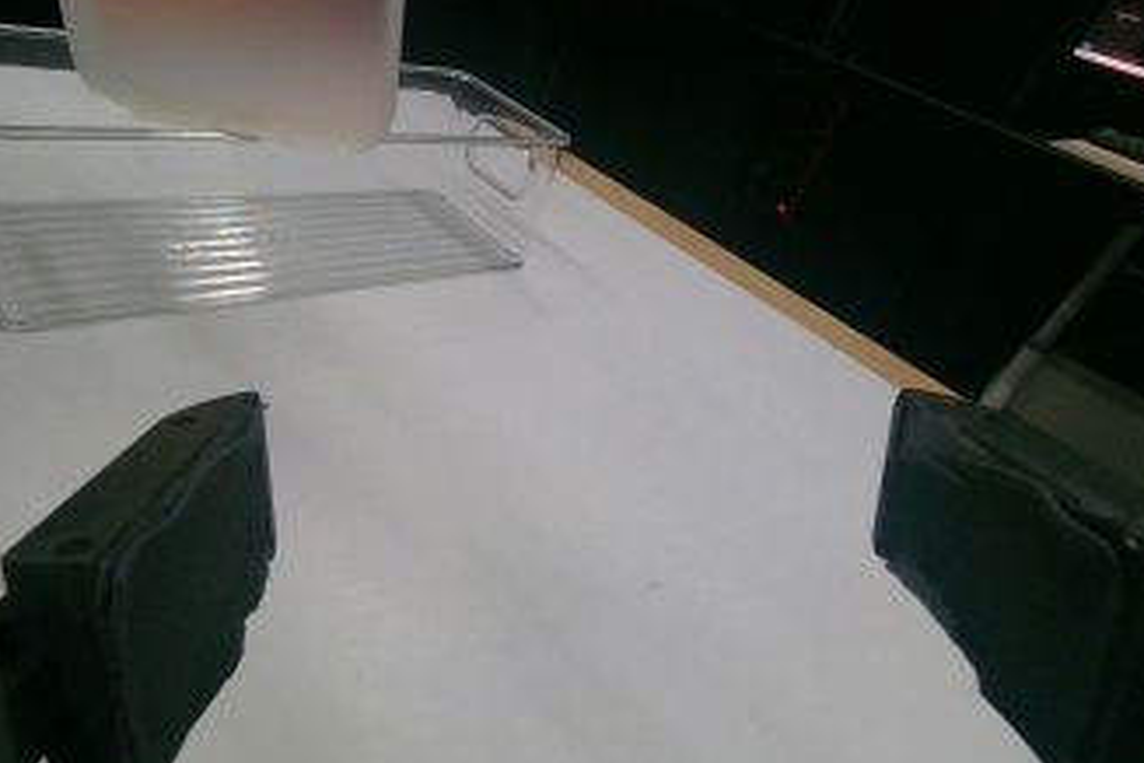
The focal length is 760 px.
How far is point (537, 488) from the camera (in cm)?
27.2
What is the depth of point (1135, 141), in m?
1.201
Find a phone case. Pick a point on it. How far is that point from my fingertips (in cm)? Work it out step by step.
Where the fingertips would meet: at (569, 425), depth ≈ 11.2 cm
Phone case: at (232, 50), depth ≈ 16.5 cm
Ahead = object depth - fingertip depth = 16.5 - 11.2 = 5.3 cm
Right of the fingertips ≈ -6.9 cm
Down from the fingertips ≈ -7.9 cm
Distance = √(ahead² + right² + down²) = √(5.3² + (-6.9)² + (-7.9)²) = 11.8 cm
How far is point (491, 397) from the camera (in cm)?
31.0
